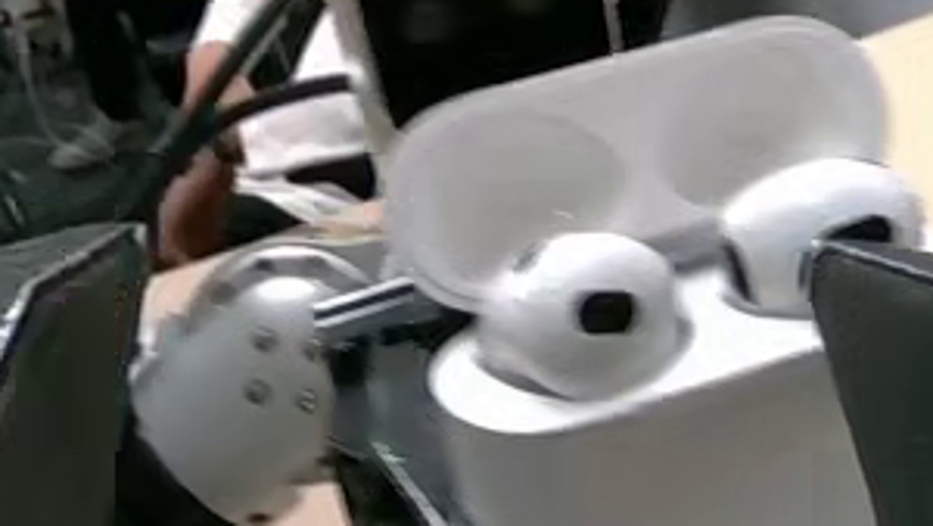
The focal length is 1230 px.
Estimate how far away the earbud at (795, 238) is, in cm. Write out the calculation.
Real size ≈ 2.1 cm
Opposite edges: (730, 280), (896, 175)
Apparent size = √((896 − 730)² + (280 − 175)²) = 196 px
Distance from the camera = focal length × real size ÷ apparent size = 1230 × 2.1 ÷ 196 = 13.2 cm
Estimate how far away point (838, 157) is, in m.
0.141
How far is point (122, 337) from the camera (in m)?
0.096
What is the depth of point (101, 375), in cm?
8.9
